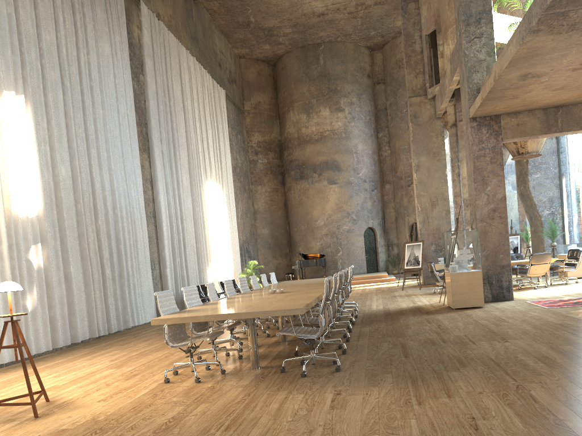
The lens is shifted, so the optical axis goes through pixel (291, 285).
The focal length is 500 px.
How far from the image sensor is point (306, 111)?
24.3 meters

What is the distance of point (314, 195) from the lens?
80.3ft

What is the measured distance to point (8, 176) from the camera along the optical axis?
8033mm

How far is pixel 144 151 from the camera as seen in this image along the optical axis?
43.7 ft

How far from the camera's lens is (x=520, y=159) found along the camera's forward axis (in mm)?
14877

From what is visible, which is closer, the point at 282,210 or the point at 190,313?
the point at 190,313

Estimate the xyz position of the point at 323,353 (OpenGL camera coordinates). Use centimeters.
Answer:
(36, -77, -563)

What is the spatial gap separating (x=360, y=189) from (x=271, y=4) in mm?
8921

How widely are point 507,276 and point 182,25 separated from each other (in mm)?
13686

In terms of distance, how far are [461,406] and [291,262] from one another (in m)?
22.9

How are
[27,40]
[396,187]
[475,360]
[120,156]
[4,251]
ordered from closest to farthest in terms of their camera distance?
1. [475,360]
2. [4,251]
3. [27,40]
4. [120,156]
5. [396,187]

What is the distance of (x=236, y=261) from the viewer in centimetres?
2051

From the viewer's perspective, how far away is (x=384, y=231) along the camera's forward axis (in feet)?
83.8

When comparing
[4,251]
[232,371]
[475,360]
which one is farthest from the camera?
[4,251]

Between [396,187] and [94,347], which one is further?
[396,187]

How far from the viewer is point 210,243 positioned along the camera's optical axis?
17.5m

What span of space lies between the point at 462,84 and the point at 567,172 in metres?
19.6

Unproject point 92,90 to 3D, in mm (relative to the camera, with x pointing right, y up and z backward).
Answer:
(-4250, 4187, -10717)

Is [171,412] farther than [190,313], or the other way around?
[190,313]

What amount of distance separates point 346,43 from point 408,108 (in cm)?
890

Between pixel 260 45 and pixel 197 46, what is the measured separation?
5.98 metres

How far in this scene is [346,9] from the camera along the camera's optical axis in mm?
20938

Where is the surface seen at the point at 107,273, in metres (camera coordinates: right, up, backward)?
(-3.93, 0.26, -10.70)
